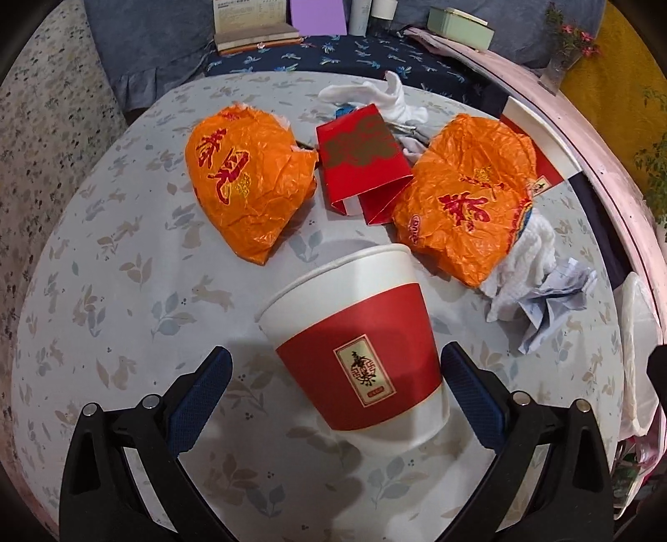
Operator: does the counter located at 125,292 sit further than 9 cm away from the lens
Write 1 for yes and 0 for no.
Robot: 1
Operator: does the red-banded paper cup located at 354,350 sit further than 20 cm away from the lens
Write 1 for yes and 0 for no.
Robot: 0
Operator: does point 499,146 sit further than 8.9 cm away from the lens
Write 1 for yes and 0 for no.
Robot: 1
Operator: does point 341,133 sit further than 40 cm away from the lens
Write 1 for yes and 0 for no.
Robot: 0
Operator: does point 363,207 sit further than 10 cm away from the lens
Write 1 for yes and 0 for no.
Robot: 1
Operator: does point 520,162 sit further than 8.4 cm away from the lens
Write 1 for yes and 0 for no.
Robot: 1
